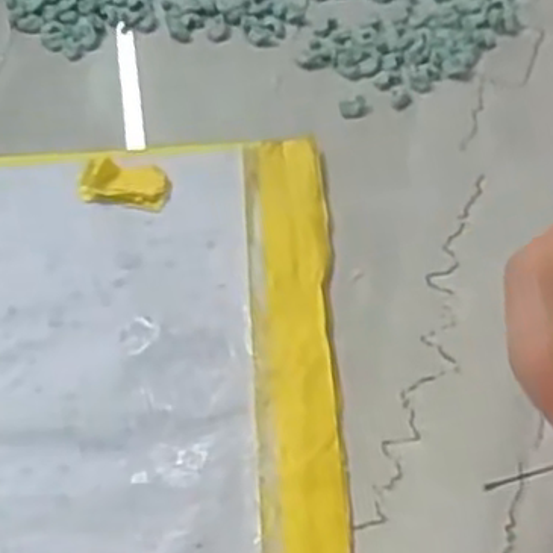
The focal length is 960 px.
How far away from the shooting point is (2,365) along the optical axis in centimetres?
23.6

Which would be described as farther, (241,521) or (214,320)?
(214,320)

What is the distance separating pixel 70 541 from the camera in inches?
8.32

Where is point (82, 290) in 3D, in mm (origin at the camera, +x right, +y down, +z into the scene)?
(-50, 3, 249)

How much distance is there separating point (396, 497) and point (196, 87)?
5.50 inches

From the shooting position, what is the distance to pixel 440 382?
242 millimetres

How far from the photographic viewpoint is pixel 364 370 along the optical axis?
243mm

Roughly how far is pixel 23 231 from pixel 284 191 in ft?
0.236

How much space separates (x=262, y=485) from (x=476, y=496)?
5.0cm

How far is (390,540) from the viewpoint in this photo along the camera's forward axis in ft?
0.717

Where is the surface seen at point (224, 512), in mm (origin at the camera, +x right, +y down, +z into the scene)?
(-12, 54, 217)

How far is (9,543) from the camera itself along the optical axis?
21.0cm

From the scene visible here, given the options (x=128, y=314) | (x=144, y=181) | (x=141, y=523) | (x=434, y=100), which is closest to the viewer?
(x=141, y=523)

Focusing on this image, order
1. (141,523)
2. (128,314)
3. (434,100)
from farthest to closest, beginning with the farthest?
(434,100) > (128,314) > (141,523)

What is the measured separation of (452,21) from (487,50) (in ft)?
0.048

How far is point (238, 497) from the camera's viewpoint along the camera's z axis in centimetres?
21.9

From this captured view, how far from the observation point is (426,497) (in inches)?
8.86

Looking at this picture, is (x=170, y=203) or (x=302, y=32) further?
(x=302, y=32)

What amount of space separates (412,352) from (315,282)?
0.031 meters

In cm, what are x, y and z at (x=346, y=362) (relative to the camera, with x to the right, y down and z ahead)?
(1.7, 2.2, 24.3)

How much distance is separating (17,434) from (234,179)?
9.4 centimetres

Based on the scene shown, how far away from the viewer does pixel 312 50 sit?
303mm

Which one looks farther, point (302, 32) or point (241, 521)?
point (302, 32)
